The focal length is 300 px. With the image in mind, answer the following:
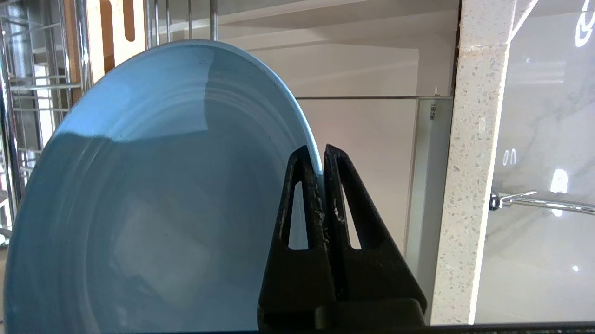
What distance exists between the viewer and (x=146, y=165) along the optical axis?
201 mm

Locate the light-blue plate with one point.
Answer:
[153, 185]

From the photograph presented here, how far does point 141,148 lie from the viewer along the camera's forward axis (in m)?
0.201

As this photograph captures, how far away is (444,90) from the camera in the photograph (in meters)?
0.308
